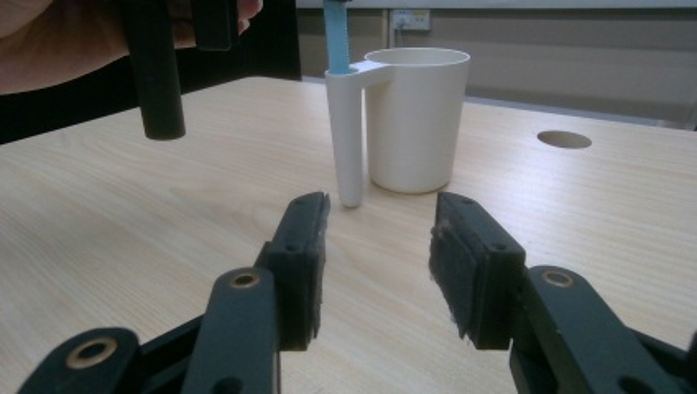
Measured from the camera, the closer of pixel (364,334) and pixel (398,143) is pixel (364,334).
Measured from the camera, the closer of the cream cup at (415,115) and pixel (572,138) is the cream cup at (415,115).
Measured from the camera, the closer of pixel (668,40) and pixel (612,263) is pixel (612,263).
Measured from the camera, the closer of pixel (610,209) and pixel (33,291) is pixel (33,291).
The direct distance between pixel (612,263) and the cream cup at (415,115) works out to 0.148 m.
